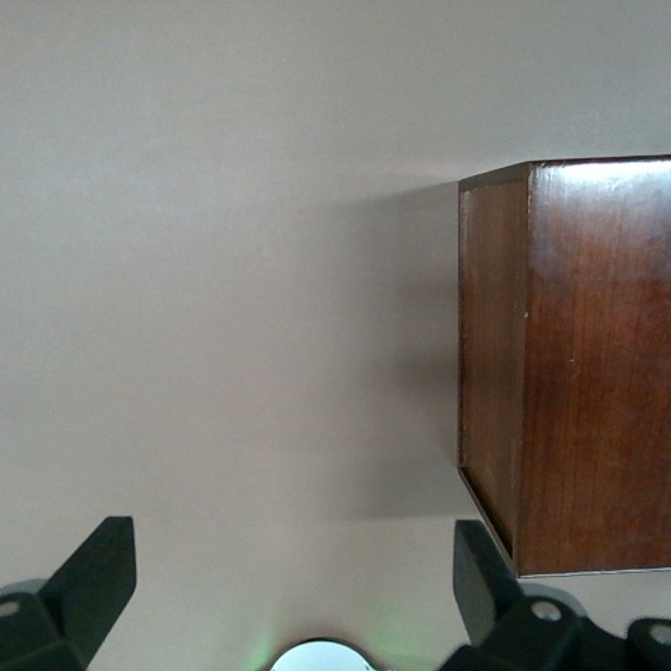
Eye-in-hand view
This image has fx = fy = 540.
Where's the wooden box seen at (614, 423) relative to the claw, left or right? Reply in plain English.
The answer is right.
How far should the end effector advance along its axis to be level with the wooden box? No need to be exact. Reply in plain English.
Something like 11 inches.
